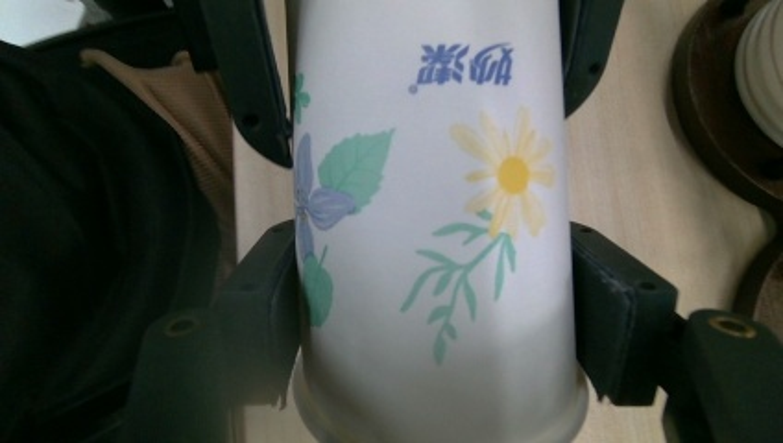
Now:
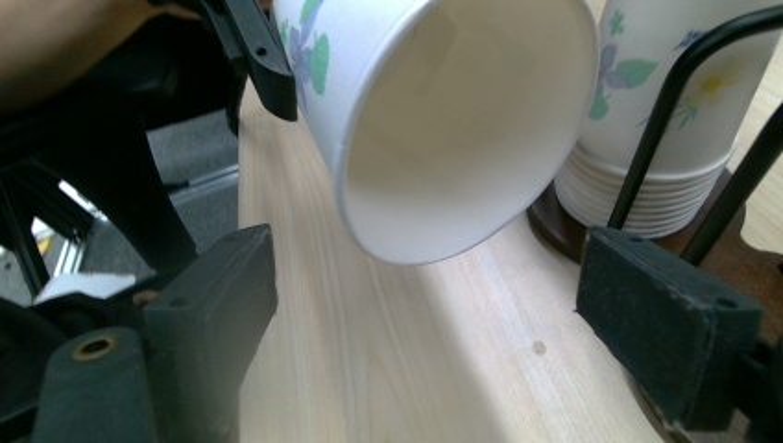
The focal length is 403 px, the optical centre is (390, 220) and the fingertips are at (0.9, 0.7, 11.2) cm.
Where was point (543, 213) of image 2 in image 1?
[700, 94]
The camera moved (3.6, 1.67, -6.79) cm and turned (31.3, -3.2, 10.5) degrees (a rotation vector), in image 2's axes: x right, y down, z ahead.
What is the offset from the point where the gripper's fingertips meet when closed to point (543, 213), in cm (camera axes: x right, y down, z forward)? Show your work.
Match in image 1: (700, 94)
Lens distortion: small
Without the rotation = (700, 94) rotated by (-31.3, 3.2, -10.5) degrees = (711, 262)
Parallax in x = 711 - 543 = 168 px
Pixels from centre = 711 - 390 = 321 px
Depth = (focal length * move right - pixels from centre * move ahead) / parallax = (403 * 3.6 - 321 * (-6.79)) / 168 = (1450.8 - (-2179.59)) / 168 = 3630.39 / 168 = 21.6 cm
Right of the camera = (x - centre x) * depth / focal length = (543 - 390) * 21.6 / 403 = 8.2 cm
Down from the camera = (y - centre y) * depth / focal length = (213 - 220) * 21.6 / 403 = -0.4 cm
From the fingertips = (right, down, depth) - fingertips = (8.2, -0.4, 21.6) - (0.9, 0.7, 11.2) = (7.3, -1.1, 10.4) cm
If I closed now, would that point be between the fingertips? no
